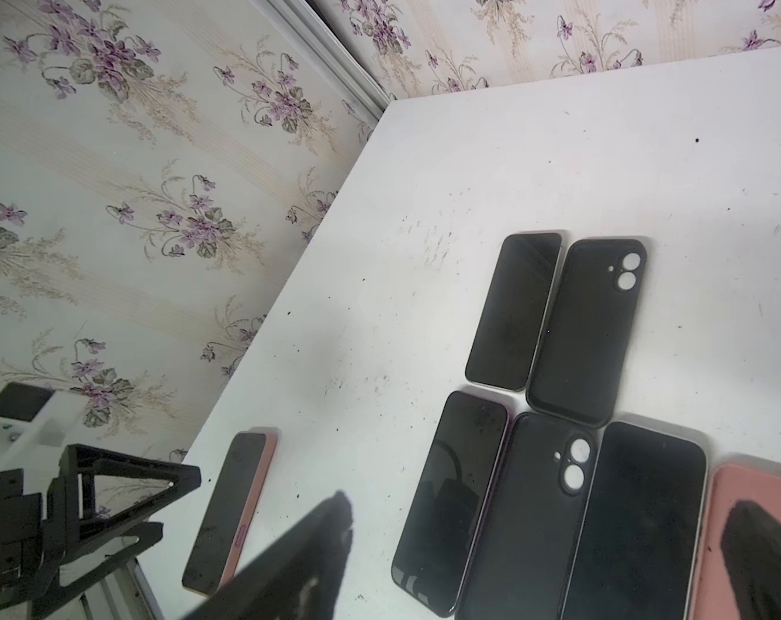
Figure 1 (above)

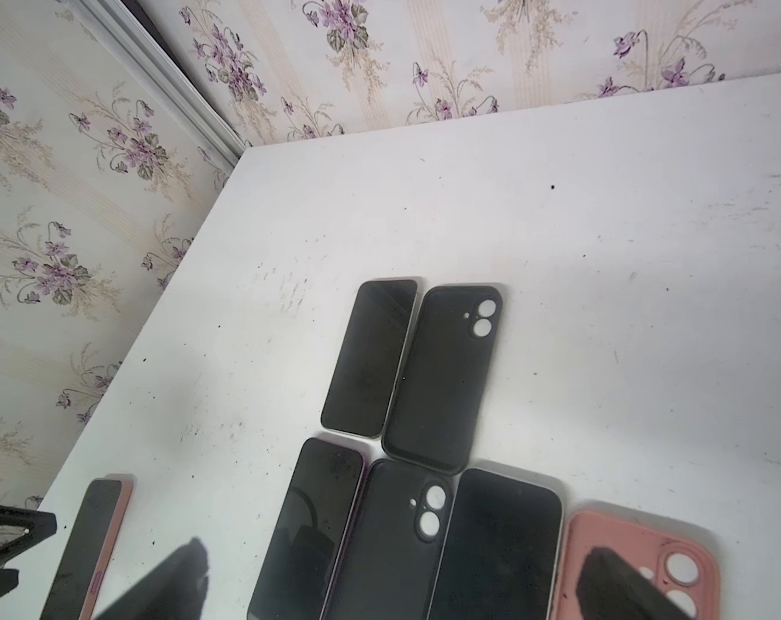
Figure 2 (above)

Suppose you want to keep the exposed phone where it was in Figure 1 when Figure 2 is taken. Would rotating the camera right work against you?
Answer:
yes
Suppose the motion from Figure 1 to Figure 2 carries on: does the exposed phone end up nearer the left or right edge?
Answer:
left
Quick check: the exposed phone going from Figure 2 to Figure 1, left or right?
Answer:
right
